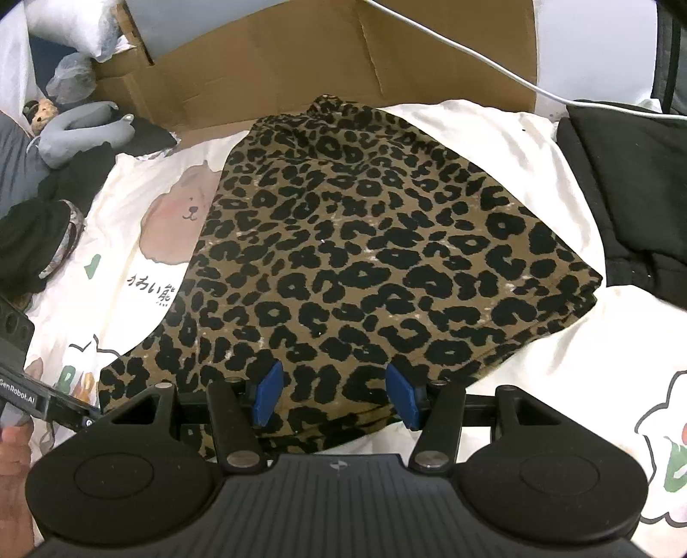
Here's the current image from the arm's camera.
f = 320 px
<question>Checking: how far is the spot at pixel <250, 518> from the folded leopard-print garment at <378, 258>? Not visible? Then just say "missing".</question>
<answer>~8 in</answer>
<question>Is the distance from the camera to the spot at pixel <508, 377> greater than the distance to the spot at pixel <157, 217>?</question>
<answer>nope</answer>
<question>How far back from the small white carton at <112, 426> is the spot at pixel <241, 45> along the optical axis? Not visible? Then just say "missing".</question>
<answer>missing</answer>
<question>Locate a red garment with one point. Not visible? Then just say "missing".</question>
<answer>missing</answer>
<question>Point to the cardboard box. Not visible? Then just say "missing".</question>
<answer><344, 52></answer>
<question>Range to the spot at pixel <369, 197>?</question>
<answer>~11 in</answer>
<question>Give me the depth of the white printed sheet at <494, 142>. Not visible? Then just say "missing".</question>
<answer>~12 in</answer>
